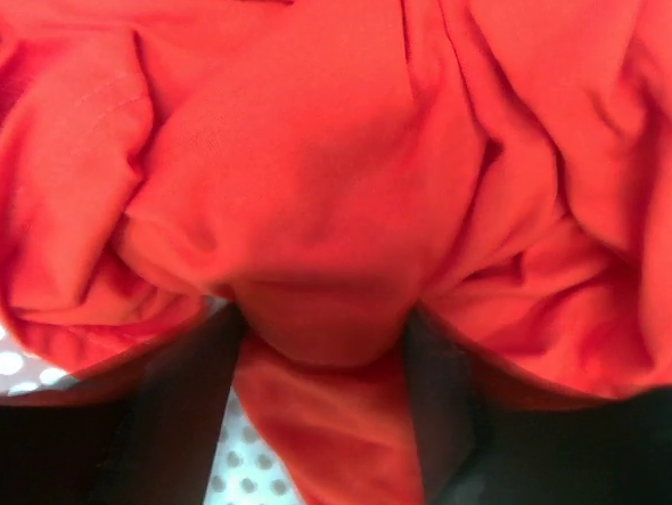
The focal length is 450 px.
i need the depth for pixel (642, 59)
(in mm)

107 mm

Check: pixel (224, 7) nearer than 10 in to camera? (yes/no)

yes

